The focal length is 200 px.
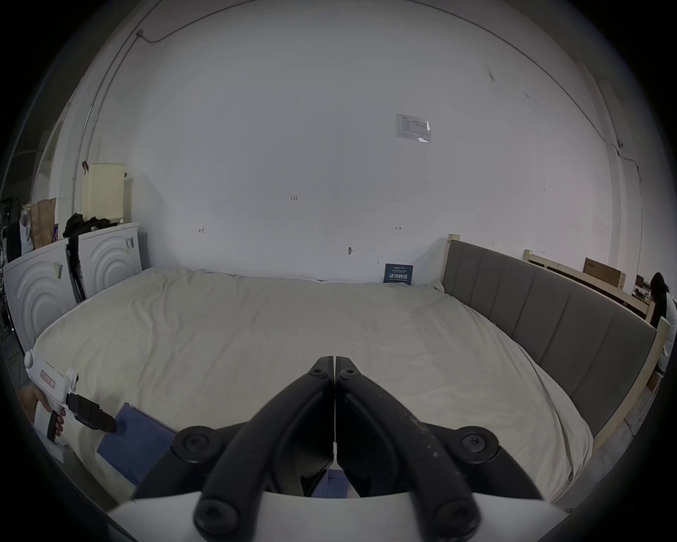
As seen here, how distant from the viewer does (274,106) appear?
35.52 inches

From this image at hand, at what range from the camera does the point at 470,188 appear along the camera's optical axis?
1.041m

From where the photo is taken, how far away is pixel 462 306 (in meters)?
0.790

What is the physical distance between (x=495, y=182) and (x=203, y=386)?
1784mm

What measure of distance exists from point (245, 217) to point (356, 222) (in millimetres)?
657

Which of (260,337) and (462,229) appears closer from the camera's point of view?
(260,337)

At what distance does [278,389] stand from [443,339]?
1.731 ft

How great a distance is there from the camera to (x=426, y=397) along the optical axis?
14.67 inches

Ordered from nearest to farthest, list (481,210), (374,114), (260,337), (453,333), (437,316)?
(260,337) → (453,333) → (437,316) → (374,114) → (481,210)

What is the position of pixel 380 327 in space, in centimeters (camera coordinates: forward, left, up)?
(67.0, -14.6, -19.3)

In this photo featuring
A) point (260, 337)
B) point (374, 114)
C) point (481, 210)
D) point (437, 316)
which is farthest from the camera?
point (481, 210)

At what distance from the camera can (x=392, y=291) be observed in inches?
39.81

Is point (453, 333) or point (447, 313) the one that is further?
point (447, 313)

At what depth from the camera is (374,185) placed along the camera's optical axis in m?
1.052

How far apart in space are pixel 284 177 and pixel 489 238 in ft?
4.570

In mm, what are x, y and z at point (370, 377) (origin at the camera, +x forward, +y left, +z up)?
(443, -79, -257)

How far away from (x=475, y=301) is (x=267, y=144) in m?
1.367

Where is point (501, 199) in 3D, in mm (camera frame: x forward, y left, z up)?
(1048, -1147, 509)

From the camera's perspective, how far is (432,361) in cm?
48.9

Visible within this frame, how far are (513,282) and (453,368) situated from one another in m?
0.390

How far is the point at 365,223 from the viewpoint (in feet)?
3.649

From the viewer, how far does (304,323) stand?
2.194 ft
